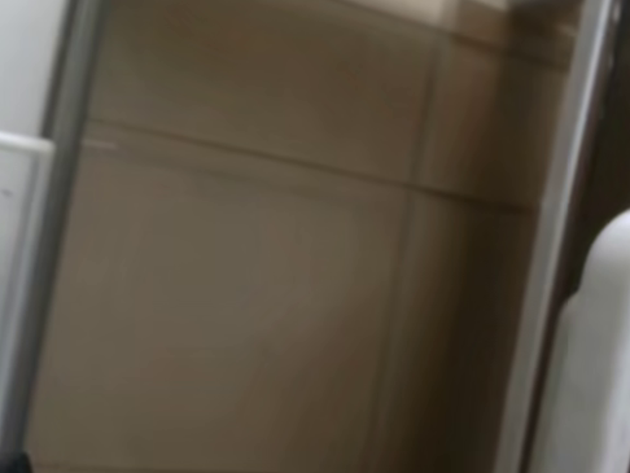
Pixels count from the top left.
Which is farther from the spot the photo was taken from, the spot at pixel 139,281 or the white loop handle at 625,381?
When the spot at pixel 139,281 and the white loop handle at 625,381 are compared by camera distance, the farther is the spot at pixel 139,281.
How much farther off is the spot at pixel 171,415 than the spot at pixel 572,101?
The front-to-back separation from the spot at pixel 572,101 back to the spot at pixel 171,415 is 0.057 metres.
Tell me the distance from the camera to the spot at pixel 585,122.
The camera sees the spot at pixel 585,122 at a depth of 0.248 metres.
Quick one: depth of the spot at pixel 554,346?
The distance from the camera to the spot at pixel 554,346 is 0.237 metres.
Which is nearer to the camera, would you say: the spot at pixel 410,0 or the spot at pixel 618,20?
Weighing the spot at pixel 410,0 against the spot at pixel 618,20 for camera distance, the nearer is the spot at pixel 618,20.
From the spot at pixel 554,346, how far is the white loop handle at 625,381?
distance from the spot at pixel 554,346 to the white loop handle at 625,381 is roughly 0.045 metres
